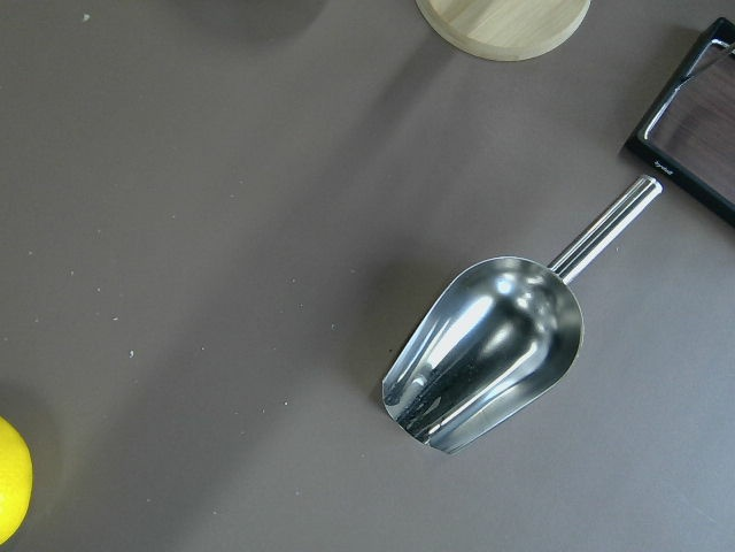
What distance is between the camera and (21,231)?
14.85 inches

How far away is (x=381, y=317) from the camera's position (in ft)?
1.273

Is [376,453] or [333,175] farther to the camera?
[333,175]

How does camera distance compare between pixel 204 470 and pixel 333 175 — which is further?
pixel 333 175

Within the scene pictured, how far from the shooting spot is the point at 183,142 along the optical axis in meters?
0.394

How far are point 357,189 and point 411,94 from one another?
0.087m

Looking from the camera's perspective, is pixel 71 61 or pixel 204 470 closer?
pixel 204 470

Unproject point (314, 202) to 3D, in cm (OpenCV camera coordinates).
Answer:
(-4.1, -5.3, 39.5)

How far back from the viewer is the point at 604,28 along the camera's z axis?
432mm

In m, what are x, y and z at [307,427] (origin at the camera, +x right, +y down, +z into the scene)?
(-0.043, 0.108, 0.374)

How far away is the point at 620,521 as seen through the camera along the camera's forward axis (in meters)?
0.380

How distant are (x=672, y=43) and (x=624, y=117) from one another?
81 mm

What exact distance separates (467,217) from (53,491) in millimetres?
348

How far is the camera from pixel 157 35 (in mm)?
404

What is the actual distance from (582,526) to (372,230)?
0.260 m

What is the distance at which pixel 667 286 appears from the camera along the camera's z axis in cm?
40.6

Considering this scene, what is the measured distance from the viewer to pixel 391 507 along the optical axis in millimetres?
370

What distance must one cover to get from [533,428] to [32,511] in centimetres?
34.9

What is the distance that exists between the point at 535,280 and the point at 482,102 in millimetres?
150

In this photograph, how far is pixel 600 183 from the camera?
41.4 cm

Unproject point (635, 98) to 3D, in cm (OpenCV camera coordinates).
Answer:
(21.4, -14.1, 42.6)
